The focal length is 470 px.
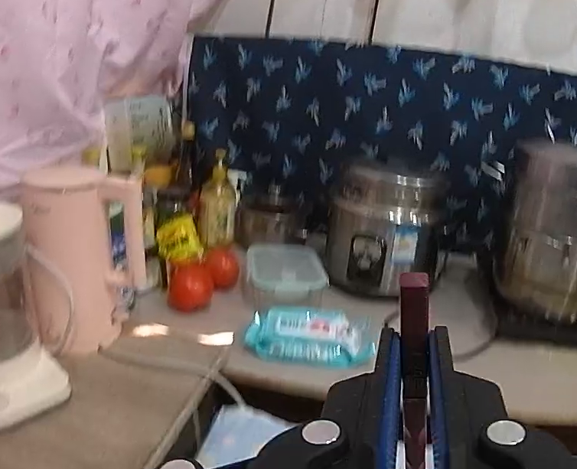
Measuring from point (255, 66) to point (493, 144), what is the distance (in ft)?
2.077

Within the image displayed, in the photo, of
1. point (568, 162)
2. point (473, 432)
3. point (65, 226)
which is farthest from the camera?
point (568, 162)

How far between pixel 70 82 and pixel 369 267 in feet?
2.226

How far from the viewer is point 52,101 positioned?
738 millimetres

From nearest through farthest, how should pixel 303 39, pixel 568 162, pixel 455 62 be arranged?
1. pixel 568 162
2. pixel 455 62
3. pixel 303 39

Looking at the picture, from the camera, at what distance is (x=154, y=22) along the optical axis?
969 mm

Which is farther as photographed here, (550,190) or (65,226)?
(550,190)

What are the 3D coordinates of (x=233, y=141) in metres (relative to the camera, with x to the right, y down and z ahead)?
(-0.155, -0.247, 1.252)

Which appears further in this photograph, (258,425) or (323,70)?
(323,70)

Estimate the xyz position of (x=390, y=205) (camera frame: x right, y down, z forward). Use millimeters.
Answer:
(194, -55, 879)

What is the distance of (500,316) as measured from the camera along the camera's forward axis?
808 millimetres

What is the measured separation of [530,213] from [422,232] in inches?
8.50

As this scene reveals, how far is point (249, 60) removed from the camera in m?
1.154

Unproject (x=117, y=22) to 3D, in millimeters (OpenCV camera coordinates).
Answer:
(-388, -431, 886)

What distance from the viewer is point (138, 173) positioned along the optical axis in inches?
36.67

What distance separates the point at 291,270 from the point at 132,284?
0.341m

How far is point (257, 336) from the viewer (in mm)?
730

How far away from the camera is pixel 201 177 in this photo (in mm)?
1139

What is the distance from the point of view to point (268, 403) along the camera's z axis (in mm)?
708

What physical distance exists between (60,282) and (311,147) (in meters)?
0.769

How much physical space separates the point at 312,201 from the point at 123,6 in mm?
682

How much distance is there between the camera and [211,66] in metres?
1.189

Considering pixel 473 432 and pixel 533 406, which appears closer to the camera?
pixel 473 432
